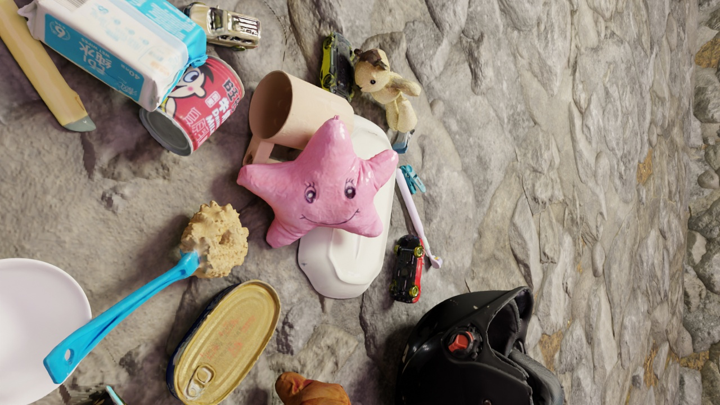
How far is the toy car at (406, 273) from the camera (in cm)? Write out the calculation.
Opposite edges: (411, 234), (403, 302)
True size across the line of sight ≈ 10.7 cm
Size in pixels = sqrt((411 - 403)^2 + (302 - 234)^2) = 68 px
Focal length ≈ 520 px
Depth = focal length * true size / size in pixels = 520 * 10.7 / 68 = 81.8 cm
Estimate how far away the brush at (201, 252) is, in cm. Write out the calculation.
Opposite edges: (54, 383), (234, 209)
True size across the line of sight ≈ 24.1 cm
Size in pixels = sqrt((234 - 54)^2 + (383 - 209)^2) = 250 px
Depth = focal length * true size / size in pixels = 520 * 24.1 / 250 = 50.1 cm
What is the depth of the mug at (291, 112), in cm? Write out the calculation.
Opposite edges: (248, 116), (354, 116)
True size across the line of sight ≈ 13.1 cm
Size in pixels = 354 - 248 = 106 px
Depth = focal length * true size / size in pixels = 520 * 13.1 / 106 = 64.3 cm
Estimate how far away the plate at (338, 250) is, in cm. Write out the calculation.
Opposite edges: (386, 136), (317, 292)
True size across the line of sight ≈ 24.2 cm
Size in pixels = sqrt((386 - 317)^2 + (292 - 136)^2) = 171 px
Depth = focal length * true size / size in pixels = 520 * 24.2 / 171 = 73.6 cm
